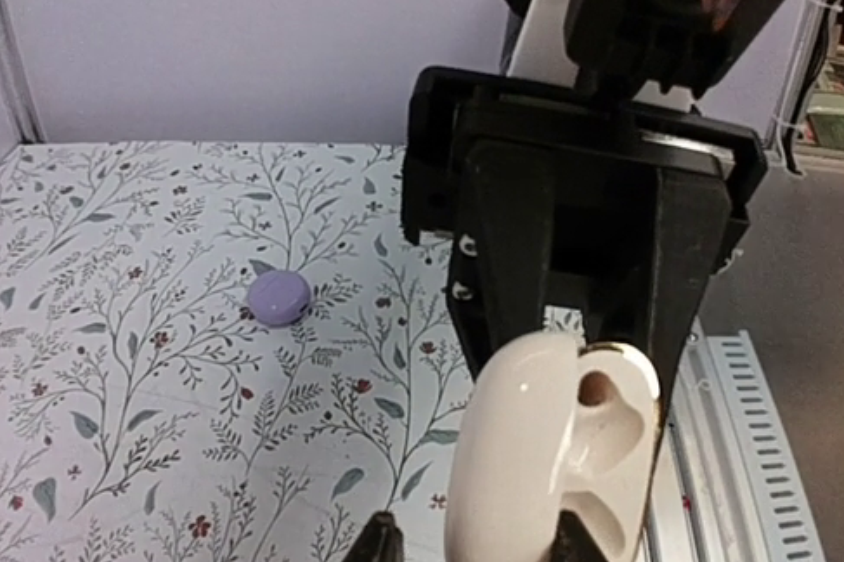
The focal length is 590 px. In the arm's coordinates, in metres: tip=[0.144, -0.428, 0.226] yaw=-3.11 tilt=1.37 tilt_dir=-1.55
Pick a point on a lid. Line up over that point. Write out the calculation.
Lid: at (522, 469)
Spot straight below the gripper: below the picture
Error right in the picture ≈ 0.006 m
Error up in the picture ≈ 0.003 m
Picture right, in the arm's axes = (cos(yaw), sin(yaw)) = (cos(-3.11), sin(-3.11)) = (-1.000, -0.032)
Picture up, in the arm's axes = (-sin(yaw), cos(yaw)) = (0.032, -1.000)
Move = error right * picture right + error up * picture up = 0.006 * (-1.000, -0.032) + 0.003 * (0.032, -1.000) = (-0.006, -0.003) m
Goal = tip + move = (0.144, -0.428) + (-0.006, -0.003) = (0.138, -0.431) m
Distance to move = sqrt((-0.006)^2 + (-0.003)^2) = 0.007 m
Lined up already (within 0.02 m)? 0.007 < 0.02, so yes
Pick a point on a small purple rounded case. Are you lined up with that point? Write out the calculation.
Small purple rounded case: at (278, 295)
Spot straight below the gripper: below the picture
Error right in the picture ≈ -0.136 m
Error up in the picture ≈ 0.266 m
Picture right, in the arm's axes = (cos(yaw), sin(yaw)) = (cos(-3.11), sin(-3.11)) = (-1.000, -0.032)
Picture up, in the arm's axes = (-sin(yaw), cos(yaw)) = (0.032, -1.000)
Move = error right * picture right + error up * picture up = -0.136 * (-1.000, -0.032) + 0.266 * (0.032, -1.000) = (0.145, -0.262) m
Goal = tip + move = (0.144, -0.428) + (0.145, -0.262) = (0.289, -0.690) m
Distance to move = sqrt(0.145^2 + (-0.262)^2) = 0.299 m
Lined up (within 0.02 m)? 0.299 >= 0.02, so no
